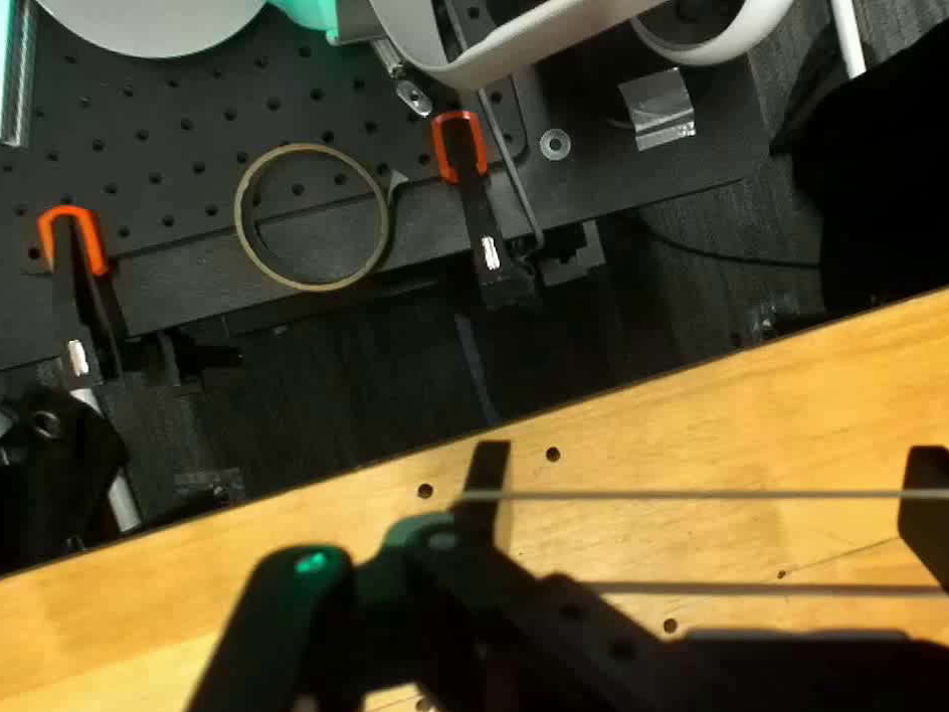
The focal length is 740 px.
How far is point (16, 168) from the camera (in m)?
0.401
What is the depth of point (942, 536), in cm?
14.4
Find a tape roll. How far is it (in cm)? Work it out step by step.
Location: (247, 234)
Endpoints: (234, 218), (389, 218)
Apparent span = 389 − 234 = 155 px
Physical span ≈ 8.3 cm
Depth = focal length × physical span / apparent span = 740 × 8.3 / 155 = 39.6 cm
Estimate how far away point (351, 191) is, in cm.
41.6
